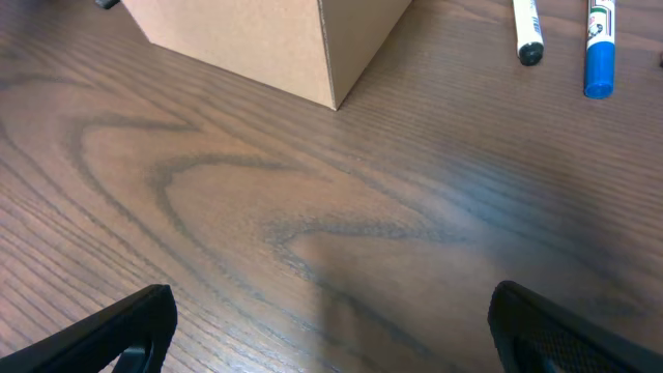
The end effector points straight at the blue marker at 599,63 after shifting 0.18 m to the right and 0.05 m up.
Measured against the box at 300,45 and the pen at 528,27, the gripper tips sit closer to the box.
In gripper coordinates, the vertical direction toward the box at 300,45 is up.
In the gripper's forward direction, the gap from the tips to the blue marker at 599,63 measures 0.16 m.
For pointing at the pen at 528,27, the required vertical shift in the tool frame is up.
